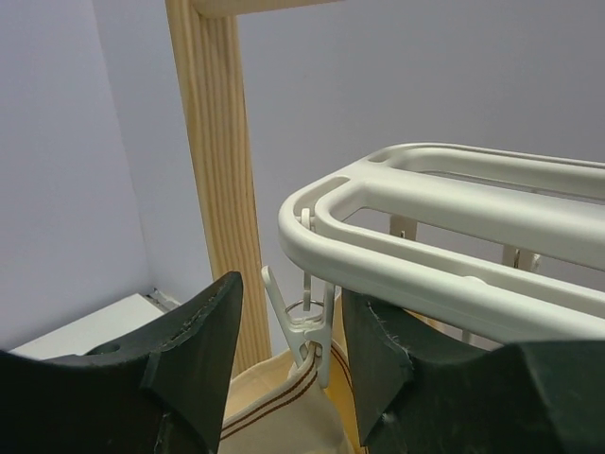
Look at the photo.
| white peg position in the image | <307, 331> |
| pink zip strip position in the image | not found |
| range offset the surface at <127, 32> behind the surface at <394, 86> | 28.3 cm |
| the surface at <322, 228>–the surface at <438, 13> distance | 30.5 cm |
